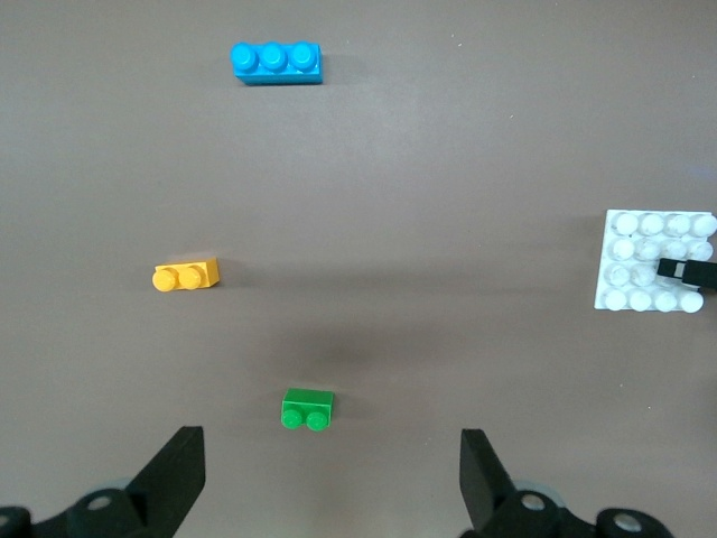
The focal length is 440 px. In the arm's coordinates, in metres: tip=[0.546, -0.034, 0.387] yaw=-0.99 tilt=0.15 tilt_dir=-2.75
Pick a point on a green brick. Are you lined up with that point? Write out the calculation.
Green brick: at (305, 406)
Going straight down, the gripper lands at: (362, 250)
Offset right in the picture ~ -0.075 m
Offset up in the picture ~ -0.192 m
Picture right, in the arm's axes = (cos(yaw), sin(yaw)) = (cos(-0.99), sin(-0.99)) = (0.549, -0.836)
Picture up, in the arm's axes = (-sin(yaw), cos(yaw)) = (0.836, 0.549)
Move = offset right * picture right + offset up * picture up = -0.075 * (0.549, -0.836) + (-0.192) * (0.836, 0.549) = (-0.202, -0.043) m
Goal = tip + move = (0.546, -0.034) + (-0.202, -0.043) = (0.344, -0.077) m
Length of the move = sqrt((-0.202)**2 + (-0.043)**2) = 0.207 m
Lined up (within 0.02 m)? 0.207 >= 0.02, so no
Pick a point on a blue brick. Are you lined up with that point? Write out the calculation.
Blue brick: at (272, 62)
Going straight down, the gripper lands at: (362, 250)
Offset right in the picture ~ -0.091 m
Offset up in the picture ~ 0.214 m
Picture right, in the arm's axes = (cos(yaw), sin(yaw)) = (cos(-0.99), sin(-0.99)) = (0.549, -0.836)
Picture up, in the arm's axes = (-sin(yaw), cos(yaw)) = (0.836, 0.549)
Move = offset right * picture right + offset up * picture up = -0.091 * (0.549, -0.836) + 0.214 * (0.836, 0.549) = (0.129, 0.194) m
Goal = tip + move = (0.546, -0.034) + (0.129, 0.194) = (0.675, 0.160) m
Length of the move = sqrt(0.129**2 + 0.194**2) = 0.233 m
Lined up (within 0.02 m)? 0.233 >= 0.02, so no
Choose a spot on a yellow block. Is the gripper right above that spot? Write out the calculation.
Yellow block: at (187, 275)
Going straight down, the gripper lands at: (362, 250)
Offset right in the picture ~ -0.203 m
Offset up in the picture ~ -0.016 m
Picture right, in the arm's axes = (cos(yaw), sin(yaw)) = (cos(-0.99), sin(-0.99)) = (0.549, -0.836)
Picture up, in the arm's axes = (-sin(yaw), cos(yaw)) = (0.836, 0.549)
Move = offset right * picture right + offset up * picture up = -0.203 * (0.549, -0.836) + (-0.016) * (0.836, 0.549) = (-0.125, 0.161) m
Goal = tip + move = (0.546, -0.034) + (-0.125, 0.161) = (0.421, 0.127) m
Length of the move = sqrt((-0.125)**2 + 0.161**2) = 0.204 m
Lined up (within 0.02 m)? 0.204 >= 0.02, so no
